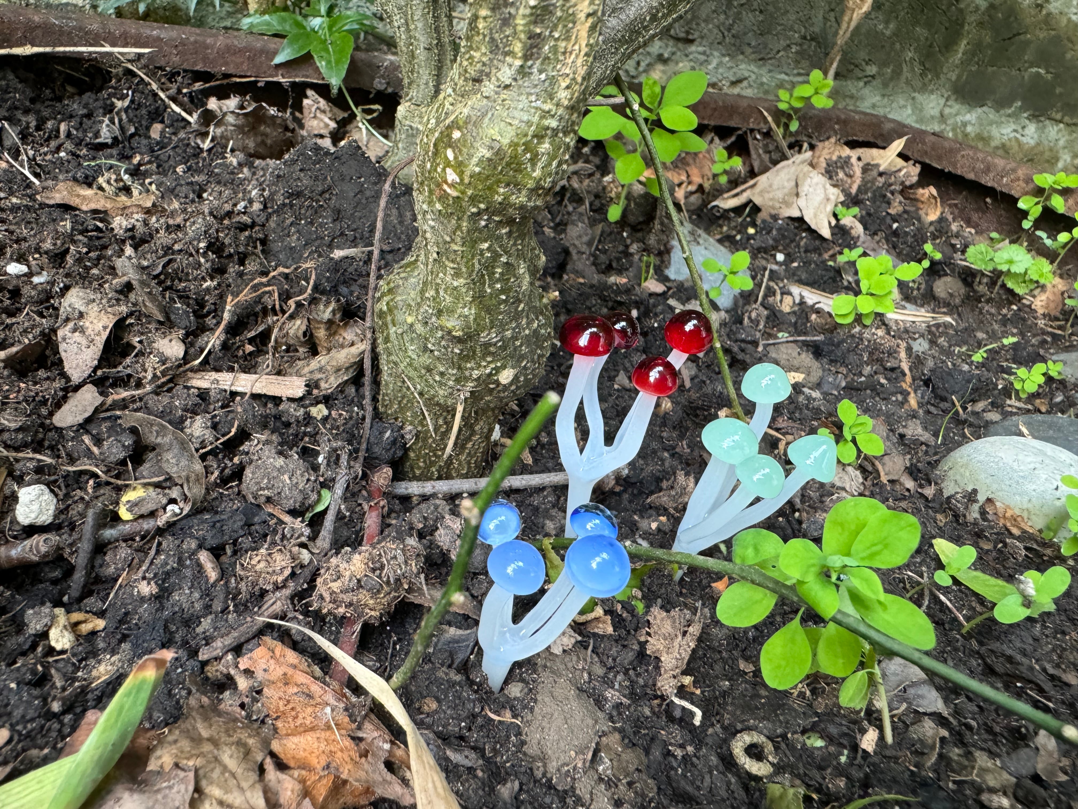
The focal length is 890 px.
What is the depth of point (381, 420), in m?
0.23
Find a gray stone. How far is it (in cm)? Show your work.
Pixel: (699, 256)
Edge pixels: (675, 239), (733, 304)
Size in the image = √((733 - 675)² + (304 - 239)²) = 87 px
Actual size ≈ 3.0 cm
Distance from the camera = focal length × actual size / size in the image = 890 × 3.0 / 87 = 30.7 cm
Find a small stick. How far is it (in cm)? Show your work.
Pixel: (681, 242)
Edge pixels: (620, 73), (743, 420)
Size in the image = √((743 - 620)² + (420 - 73)²) = 368 px
Actual size ≈ 9.5 cm
Distance from the camera = focal length × actual size / size in the image = 890 × 9.5 / 368 = 23.0 cm
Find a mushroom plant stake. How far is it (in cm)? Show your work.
Pixel: (584, 387)
Edge pixels: (565, 532), (686, 310)
Size in the image = √((686 - 565)² + (532 - 310)²) = 253 px
Actual size ≈ 5.9 cm
Distance from the camera = focal length × actual size / size in the image = 890 × 5.9 / 253 = 20.8 cm
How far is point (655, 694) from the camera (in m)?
0.20
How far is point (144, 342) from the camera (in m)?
0.22
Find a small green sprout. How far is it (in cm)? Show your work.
Pixel: (830, 592)
Edge pixels: (761, 648), (919, 525)
Size in the image = √((919 - 761)² + (648 - 525)²) = 200 px
Actual size ≈ 3.9 cm
Distance from the camera = focal length × actual size / size in the image = 890 × 3.9 / 200 = 17.4 cm
